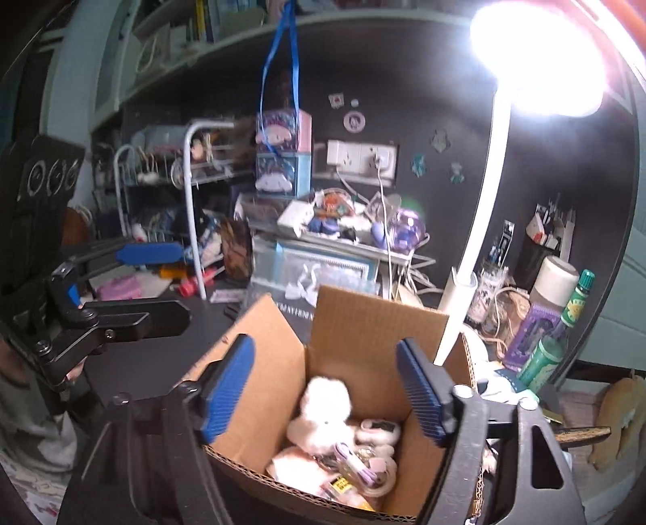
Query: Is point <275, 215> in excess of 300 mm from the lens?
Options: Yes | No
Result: Yes
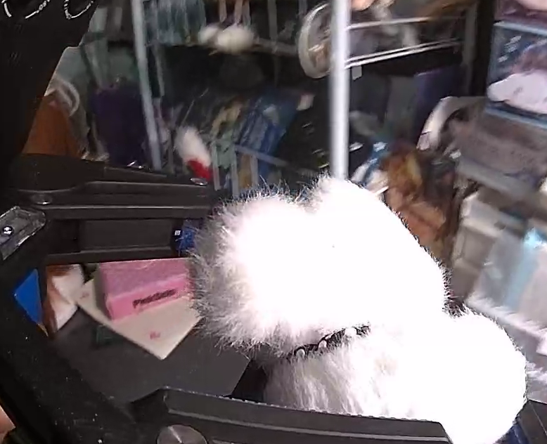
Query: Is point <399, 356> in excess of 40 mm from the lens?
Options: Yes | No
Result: Yes
